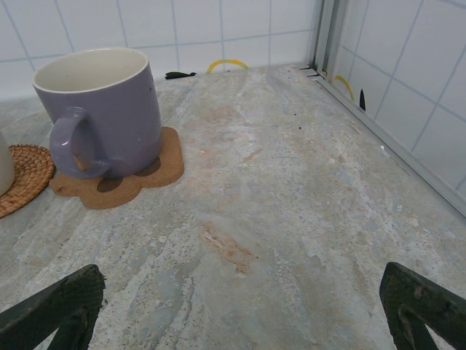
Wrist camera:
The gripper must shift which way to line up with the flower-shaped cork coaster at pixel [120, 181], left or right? Left
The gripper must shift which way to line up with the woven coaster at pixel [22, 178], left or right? Left
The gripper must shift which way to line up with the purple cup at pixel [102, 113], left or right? Left
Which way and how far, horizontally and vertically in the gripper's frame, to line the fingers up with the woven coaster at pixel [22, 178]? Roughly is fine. 20 centimetres left; 4 centimetres down
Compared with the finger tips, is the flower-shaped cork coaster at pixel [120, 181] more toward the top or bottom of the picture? Top
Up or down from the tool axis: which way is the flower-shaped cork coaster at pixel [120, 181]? Down
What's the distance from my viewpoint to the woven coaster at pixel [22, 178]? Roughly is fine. ~26 centimetres
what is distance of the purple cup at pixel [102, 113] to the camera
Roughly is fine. ~20 centimetres
